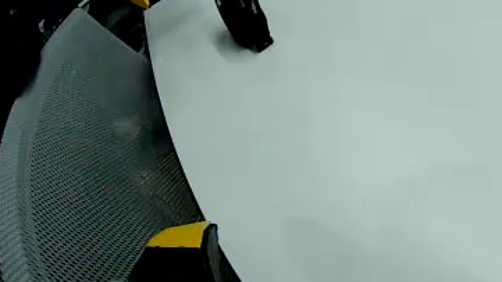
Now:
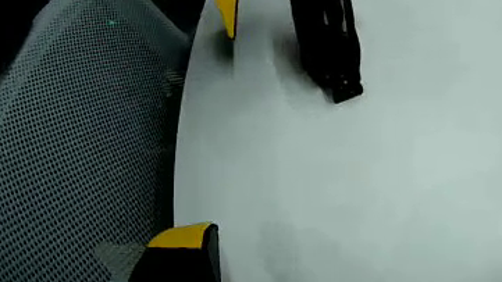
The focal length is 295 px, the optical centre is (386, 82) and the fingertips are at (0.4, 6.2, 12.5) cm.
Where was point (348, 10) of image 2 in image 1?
out of view
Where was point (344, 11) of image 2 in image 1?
out of view
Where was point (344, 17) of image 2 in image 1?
[252, 1]
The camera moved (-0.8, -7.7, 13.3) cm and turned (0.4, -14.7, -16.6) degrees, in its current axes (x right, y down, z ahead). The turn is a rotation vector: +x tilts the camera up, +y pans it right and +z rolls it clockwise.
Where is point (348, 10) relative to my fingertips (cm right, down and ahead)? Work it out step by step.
Match in image 1: out of view, so can't triangulate
Estimated depth ≈ 21.1 cm
Right of the camera ≈ -2.8 cm
Down from the camera ≈ -5.3 cm
From the fingertips = (right, down, depth) - fingertips = (-2.8, -5.3, 21.1) - (0.4, 6.2, 12.5) = (-3.2, -11.5, 8.6) cm
Between the fingers? no
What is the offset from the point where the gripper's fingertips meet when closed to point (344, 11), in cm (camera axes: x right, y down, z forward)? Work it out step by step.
Match in image 1: out of view, so can't triangulate
Estimated depth ≈ 20.8 cm
Right of the camera ≈ -3.1 cm
Down from the camera ≈ -5.1 cm
From the fingertips = (right, down, depth) - fingertips = (-3.1, -5.1, 20.8) - (0.4, 6.2, 12.5) = (-3.5, -11.3, 8.3) cm
Between the fingers? no
